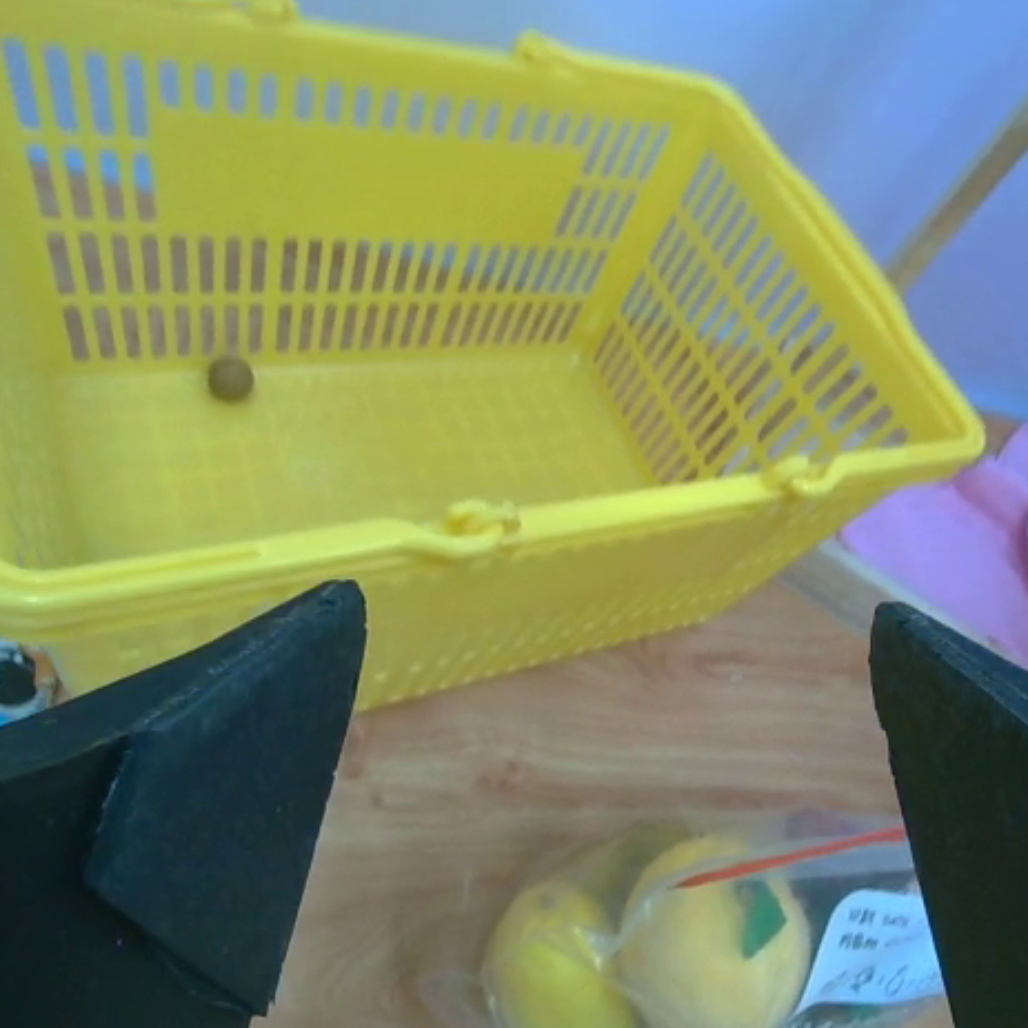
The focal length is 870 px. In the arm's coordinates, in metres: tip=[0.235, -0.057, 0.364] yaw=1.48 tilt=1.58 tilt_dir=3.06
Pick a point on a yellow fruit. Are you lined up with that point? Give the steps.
Yellow fruit: at (547, 966)
Going straight down, the gripper lands at: (321, 996)
Error right in the image: about 0.072 m
Error up in the image: about -0.001 m
Image right, in the arm's axes = (cos(yaw), sin(yaw)) = (cos(1.48), sin(1.48)) = (0.091, 0.996)
Image up, in the arm's axes = (-sin(yaw), cos(yaw)) = (-0.996, 0.091)
Move = error right * image right + error up * image up = 0.072 * (0.091, 0.996) + (-0.001) * (-0.996, 0.091) = (0.008, 0.072) m
Target = tip + move = (0.235, -0.057) + (0.008, 0.072) = (0.243, 0.015) m
Distance to move = sqrt(0.008^2 + 0.072^2) = 0.072 m
Lined up (within 0.02 m)? 0.072 >= 0.02, so no
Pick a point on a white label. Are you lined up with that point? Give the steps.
White label: at (878, 960)
Going straight down, the gripper lands at: (321, 996)
Error right in the image: about 0.199 m
Error up in the image: about 0.006 m
Image right, in the arm's axes = (cos(yaw), sin(yaw)) = (cos(1.48), sin(1.48)) = (0.091, 0.996)
Image up, in the arm's axes = (-sin(yaw), cos(yaw)) = (-0.996, 0.091)
Move = error right * image right + error up * image up = 0.199 * (0.091, 0.996) + 0.006 * (-0.996, 0.091) = (0.012, 0.199) m
Target = tip + move = (0.235, -0.057) + (0.012, 0.199) = (0.247, 0.142) m
Distance to move = sqrt(0.012^2 + 0.199^2) = 0.199 m
Lined up (within 0.02 m)? 0.199 >= 0.02, so no
